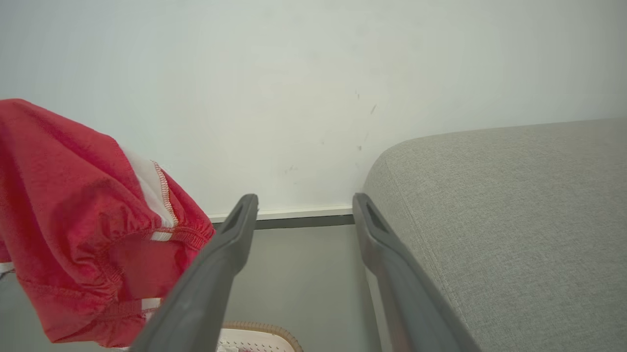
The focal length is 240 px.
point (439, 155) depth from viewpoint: 34.7 cm
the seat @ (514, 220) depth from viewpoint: 22.2 cm
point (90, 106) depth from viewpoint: 58.5 cm
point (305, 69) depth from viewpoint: 51.1 cm
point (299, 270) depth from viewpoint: 67.1 cm
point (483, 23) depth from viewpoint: 44.6 cm
